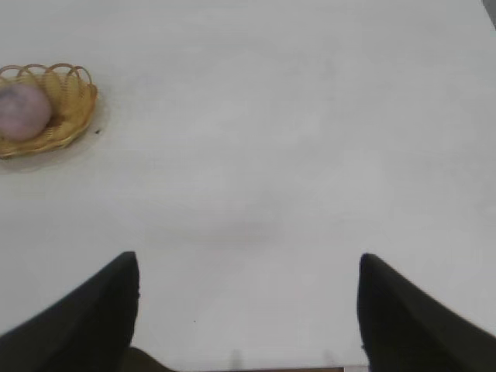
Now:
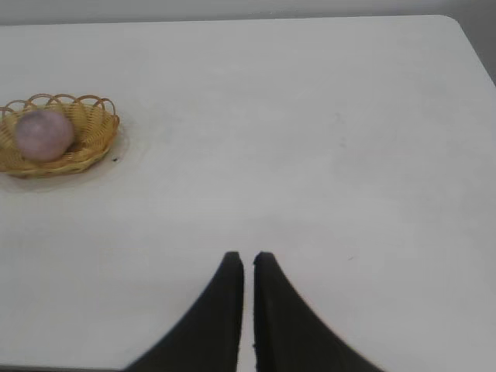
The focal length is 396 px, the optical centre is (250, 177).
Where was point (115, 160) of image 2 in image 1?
[97, 132]
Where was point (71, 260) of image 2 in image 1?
[67, 240]
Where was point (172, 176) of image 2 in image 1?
[158, 146]
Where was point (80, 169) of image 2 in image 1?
[63, 145]
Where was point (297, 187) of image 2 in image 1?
[286, 150]
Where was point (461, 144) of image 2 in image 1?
[452, 91]
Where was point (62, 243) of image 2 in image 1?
[56, 224]
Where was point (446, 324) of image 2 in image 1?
[433, 279]
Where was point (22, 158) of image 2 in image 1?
[1, 138]
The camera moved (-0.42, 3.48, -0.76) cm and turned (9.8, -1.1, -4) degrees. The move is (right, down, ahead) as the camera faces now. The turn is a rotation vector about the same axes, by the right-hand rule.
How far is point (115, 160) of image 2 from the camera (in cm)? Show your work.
In image 1: (97, 132)
Lens distortion: small
Without the rotation = (97, 132) rotated by (-9.8, 1.1, 4) degrees = (108, 190)
Shift in y = 190 - 160 = 30 px
Pixels from centre = 190 - 177 = 13 px
Depth = (focal length * move down - pixels from centre * move ahead) / shift = (396 * 3.48 - 13 * (-0.76)) / 30 = (1378.08 - (-9.88)) / 30 = 1387.96 / 30 = 46.3 cm
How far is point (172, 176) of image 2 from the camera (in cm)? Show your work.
In image 1: (158, 146)
Lens distortion: small
Without the rotation = (158, 146) rotated by (-9.8, 1.1, 4) degrees = (166, 208)
Shift in y = 208 - 176 = 32 px
Pixels from centre = 208 - 177 = 31 px
Depth = (focal length * move down - pixels from centre * move ahead) / shift = (396 * 3.48 - 31 * (-0.76)) / 32 = (1378.08 - (-23.56)) / 32 = 1401.64 / 32 = 43.8 cm
